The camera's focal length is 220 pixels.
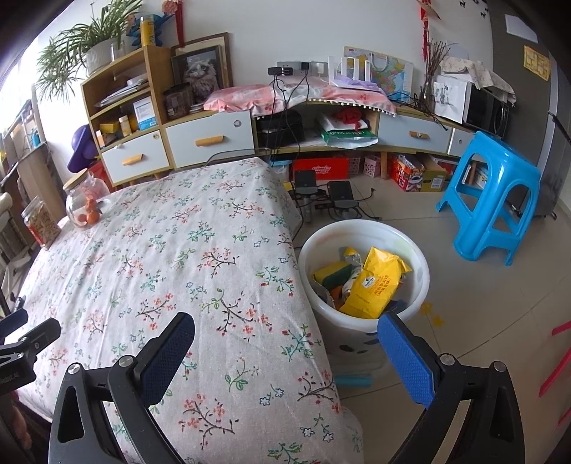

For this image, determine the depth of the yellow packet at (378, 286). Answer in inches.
About 11.5 inches
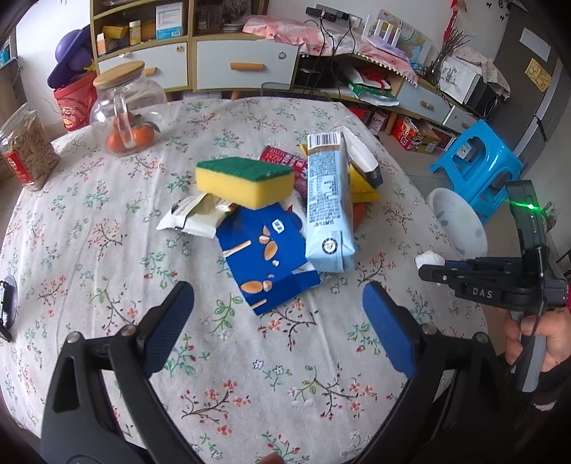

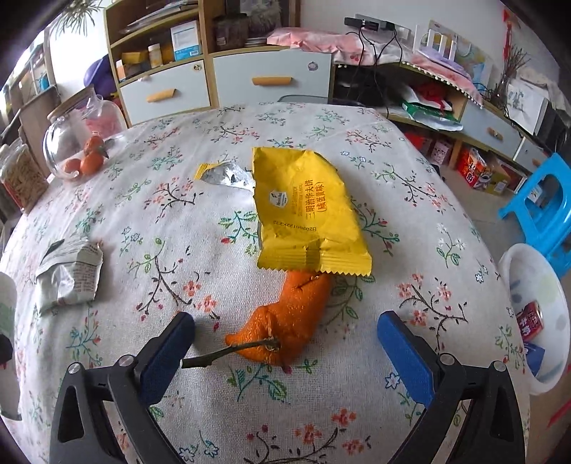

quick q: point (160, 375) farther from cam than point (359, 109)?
Nope
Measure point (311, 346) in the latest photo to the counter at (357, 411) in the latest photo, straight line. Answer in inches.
About 1.6 inches
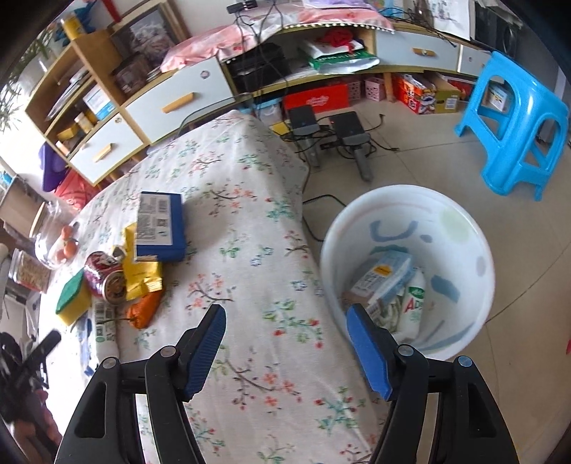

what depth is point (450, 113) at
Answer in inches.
About 26.3 inches
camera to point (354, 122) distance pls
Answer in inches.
About 21.5 inches
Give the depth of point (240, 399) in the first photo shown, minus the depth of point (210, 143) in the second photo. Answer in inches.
-5.7 inches
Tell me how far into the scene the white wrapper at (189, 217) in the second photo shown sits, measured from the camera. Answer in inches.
About 7.5 inches
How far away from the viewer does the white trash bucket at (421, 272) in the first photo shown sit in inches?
About 10.5 inches
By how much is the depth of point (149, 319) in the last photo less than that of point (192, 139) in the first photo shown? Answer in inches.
22.3 inches
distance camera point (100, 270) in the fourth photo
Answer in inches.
About 7.6 inches
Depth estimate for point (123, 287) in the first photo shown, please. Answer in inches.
About 10.2 inches
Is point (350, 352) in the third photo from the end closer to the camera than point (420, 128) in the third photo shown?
Yep
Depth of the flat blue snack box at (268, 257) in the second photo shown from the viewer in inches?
About 7.5 inches
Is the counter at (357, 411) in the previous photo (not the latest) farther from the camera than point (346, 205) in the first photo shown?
Nope
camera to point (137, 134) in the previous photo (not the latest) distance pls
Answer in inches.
About 9.8 inches
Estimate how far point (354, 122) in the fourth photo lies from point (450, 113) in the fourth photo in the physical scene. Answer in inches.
About 25.4 inches
